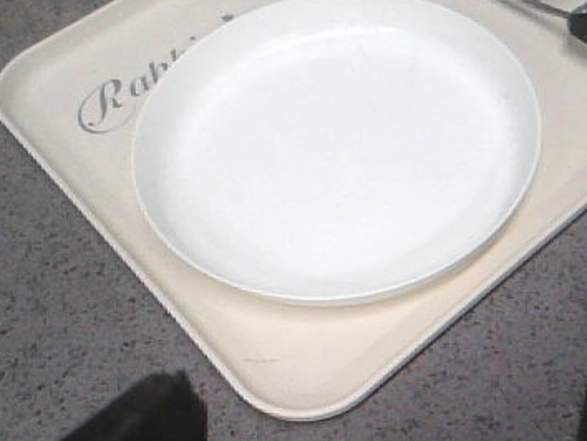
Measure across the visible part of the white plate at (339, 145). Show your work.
Physical size ≈ 18.0 cm
Edge pixels: (135, 147), (538, 147)
Size in pixels = 538 - 135 = 403 px
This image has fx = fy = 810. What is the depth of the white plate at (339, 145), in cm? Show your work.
Distance = focal length · physical size / size in pixels = 810 · 18.0 / 403 = 36.2 cm
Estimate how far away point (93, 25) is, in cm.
43.5
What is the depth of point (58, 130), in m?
0.402
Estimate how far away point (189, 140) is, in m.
0.386
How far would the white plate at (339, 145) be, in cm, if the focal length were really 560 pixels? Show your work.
Distance = focal length · physical size / size in pixels = 560 · 18.0 / 403 = 25.0 cm
